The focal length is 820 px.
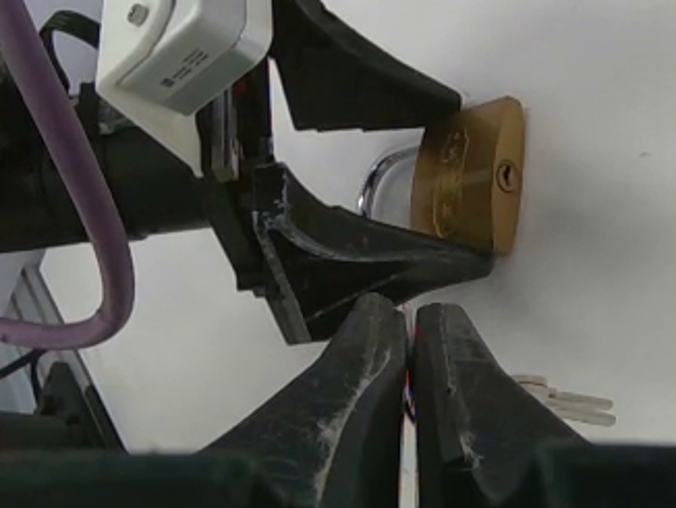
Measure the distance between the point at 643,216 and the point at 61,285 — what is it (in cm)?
60.6

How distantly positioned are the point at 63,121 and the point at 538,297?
0.630 feet

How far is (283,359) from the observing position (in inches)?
17.48

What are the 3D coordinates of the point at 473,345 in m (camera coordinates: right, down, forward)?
(0.019, 0.013, 0.112)

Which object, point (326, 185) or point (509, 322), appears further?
point (326, 185)

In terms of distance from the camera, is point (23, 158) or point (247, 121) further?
point (247, 121)

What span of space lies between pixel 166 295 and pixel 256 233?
1.003 ft

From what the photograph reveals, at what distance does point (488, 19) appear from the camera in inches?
14.67

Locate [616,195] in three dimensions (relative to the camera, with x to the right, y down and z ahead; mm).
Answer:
(103, -21, 291)

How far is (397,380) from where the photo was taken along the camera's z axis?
0.100 m

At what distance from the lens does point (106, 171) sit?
29.1 cm

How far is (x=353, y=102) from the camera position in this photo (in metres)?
0.352

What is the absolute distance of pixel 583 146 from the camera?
30.9cm

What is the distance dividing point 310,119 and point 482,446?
297 mm

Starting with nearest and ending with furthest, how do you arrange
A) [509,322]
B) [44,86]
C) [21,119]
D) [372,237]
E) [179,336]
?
[44,86]
[21,119]
[372,237]
[509,322]
[179,336]

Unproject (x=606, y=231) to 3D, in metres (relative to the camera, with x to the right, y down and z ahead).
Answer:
(0.099, -0.008, 0.291)

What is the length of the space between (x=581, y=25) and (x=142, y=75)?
7.39 inches

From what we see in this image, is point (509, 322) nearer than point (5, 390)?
Yes

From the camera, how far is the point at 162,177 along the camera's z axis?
290 mm

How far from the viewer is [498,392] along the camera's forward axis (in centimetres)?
9.4

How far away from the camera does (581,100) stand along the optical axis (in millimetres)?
315

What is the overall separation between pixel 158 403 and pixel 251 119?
30.1 cm

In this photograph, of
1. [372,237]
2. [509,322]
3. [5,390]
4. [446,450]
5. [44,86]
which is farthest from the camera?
[5,390]
